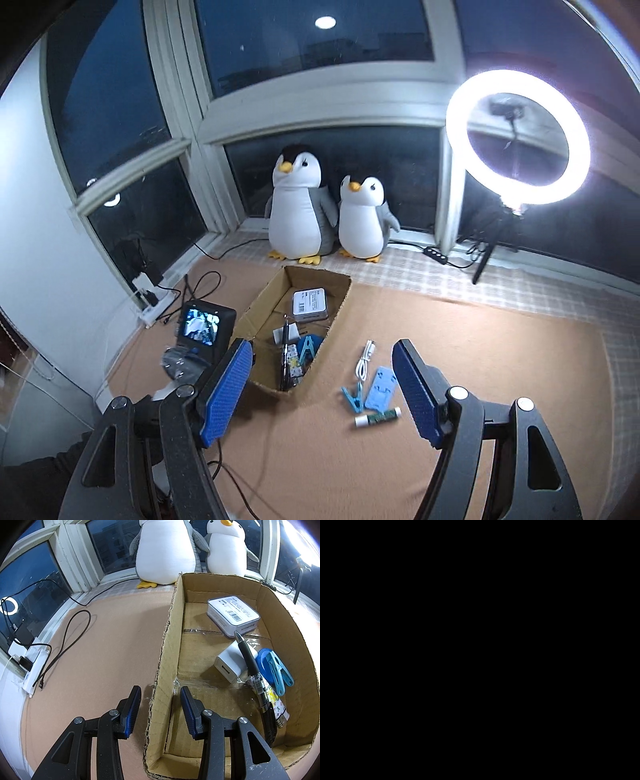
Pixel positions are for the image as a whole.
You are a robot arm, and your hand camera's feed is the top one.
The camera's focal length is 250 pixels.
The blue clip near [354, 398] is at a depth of 36.1 cm.
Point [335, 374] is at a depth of 40.7 cm.
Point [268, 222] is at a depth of 82.0 cm.
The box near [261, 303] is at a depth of 50.0 cm.
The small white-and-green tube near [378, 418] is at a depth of 32.4 cm.
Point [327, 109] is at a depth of 44.7 cm.
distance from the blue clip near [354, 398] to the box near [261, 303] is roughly 26.5 cm
